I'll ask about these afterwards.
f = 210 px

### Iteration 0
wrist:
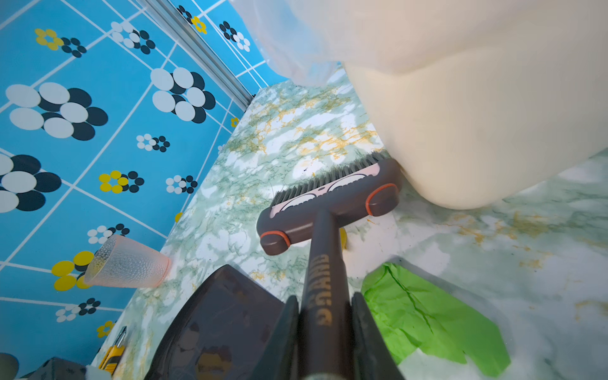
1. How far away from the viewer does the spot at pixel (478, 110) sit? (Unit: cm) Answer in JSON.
{"result_cm": 9.9}
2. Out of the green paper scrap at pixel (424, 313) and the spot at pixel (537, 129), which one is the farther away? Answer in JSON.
{"result": "green paper scrap at pixel (424, 313)"}

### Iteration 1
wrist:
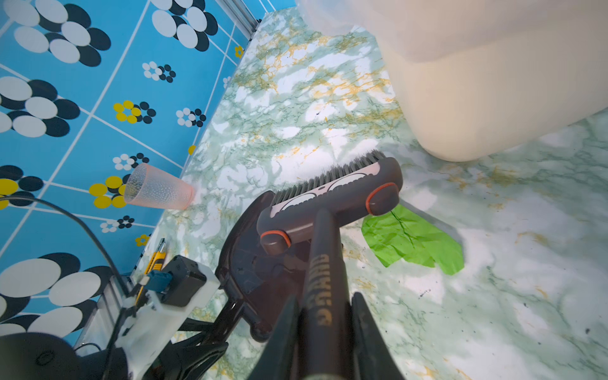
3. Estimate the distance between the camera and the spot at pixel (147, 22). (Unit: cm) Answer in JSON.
{"result_cm": 46.3}
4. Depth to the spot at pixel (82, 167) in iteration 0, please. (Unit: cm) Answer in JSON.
{"result_cm": 42.7}
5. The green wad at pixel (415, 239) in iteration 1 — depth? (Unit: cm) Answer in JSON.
{"result_cm": 23.0}
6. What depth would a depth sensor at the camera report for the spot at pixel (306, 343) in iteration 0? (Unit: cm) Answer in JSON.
{"result_cm": 6.7}
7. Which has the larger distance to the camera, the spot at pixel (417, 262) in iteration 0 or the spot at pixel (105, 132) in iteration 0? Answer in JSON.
{"result": "spot at pixel (105, 132) in iteration 0"}
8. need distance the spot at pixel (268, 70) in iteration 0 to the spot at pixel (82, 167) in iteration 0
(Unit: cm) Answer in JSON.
{"result_cm": 44.2}
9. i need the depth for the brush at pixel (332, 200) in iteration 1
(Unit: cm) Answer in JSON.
{"result_cm": 15.7}
